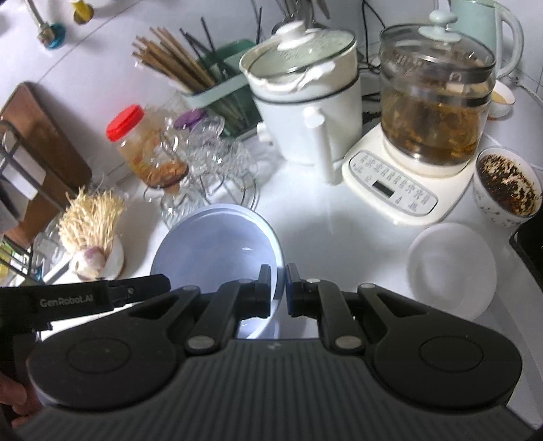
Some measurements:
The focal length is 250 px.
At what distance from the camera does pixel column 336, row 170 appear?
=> Roughly 38.7 cm.
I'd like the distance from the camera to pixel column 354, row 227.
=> Roughly 32.8 cm.
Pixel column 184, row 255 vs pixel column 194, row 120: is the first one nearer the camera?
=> Yes.
